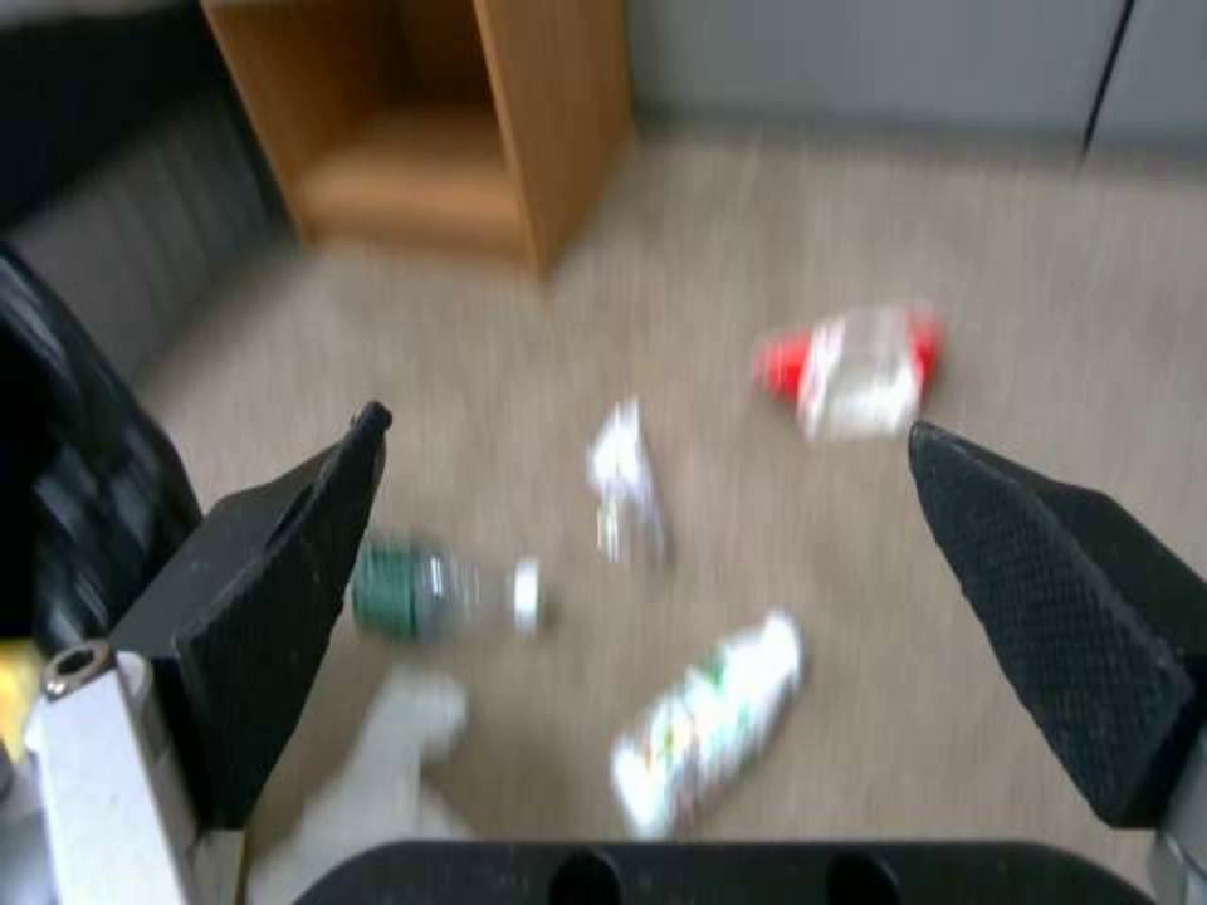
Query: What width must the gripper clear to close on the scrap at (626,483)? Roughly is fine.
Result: Maybe 6 centimeters.
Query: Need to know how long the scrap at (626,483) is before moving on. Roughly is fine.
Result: around 15 centimeters
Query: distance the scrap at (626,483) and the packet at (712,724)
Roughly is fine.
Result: Somewhere around 19 centimeters.
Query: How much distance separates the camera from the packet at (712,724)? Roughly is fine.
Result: About 39 centimeters.
